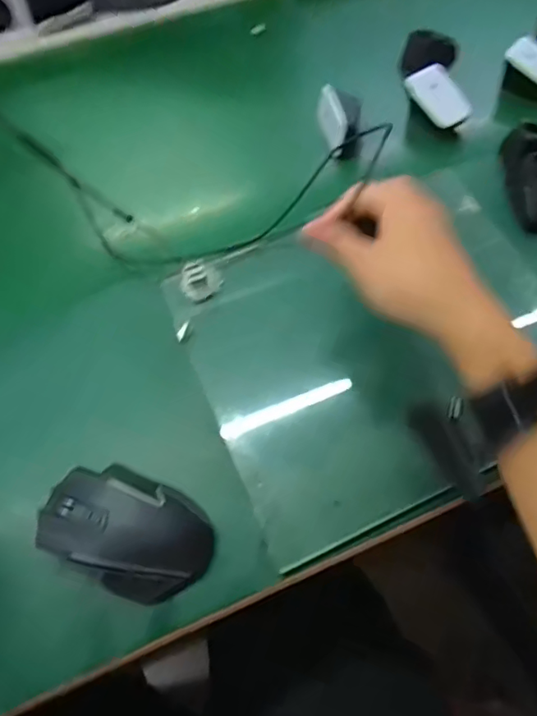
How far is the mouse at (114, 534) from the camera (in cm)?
38.3
